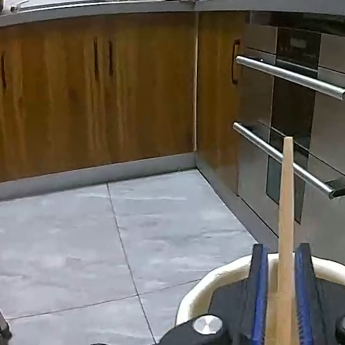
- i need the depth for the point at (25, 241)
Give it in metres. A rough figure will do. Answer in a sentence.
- The camera is separated from the point at (25, 241) by 1.3 m.
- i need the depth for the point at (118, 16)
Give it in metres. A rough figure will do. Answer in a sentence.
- The camera is separated from the point at (118, 16) by 1.4 m.
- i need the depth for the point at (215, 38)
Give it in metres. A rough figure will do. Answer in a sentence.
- The camera is separated from the point at (215, 38) by 1.3 m.
